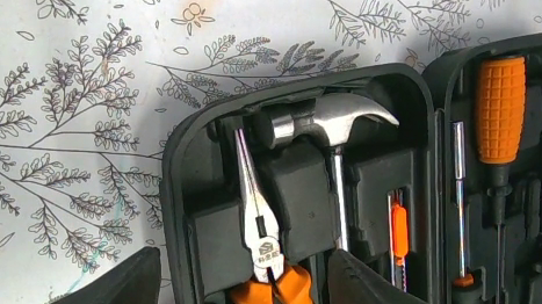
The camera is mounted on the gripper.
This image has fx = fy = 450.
Operator: If we moved the thick screwdriver @ <501, 81> instead of the camera, which way sideways would it need to go to be horizontally centred in the photo?
Robot: left
Operator: Does pushing the gripper 17cm ahead make its fingertips overshoot the thick screwdriver @ <501, 81>? Return a boolean.
Robot: True
Operator: which way should the gripper go, right or left, to line up with the hammer @ <324, 118>?
Robot: right
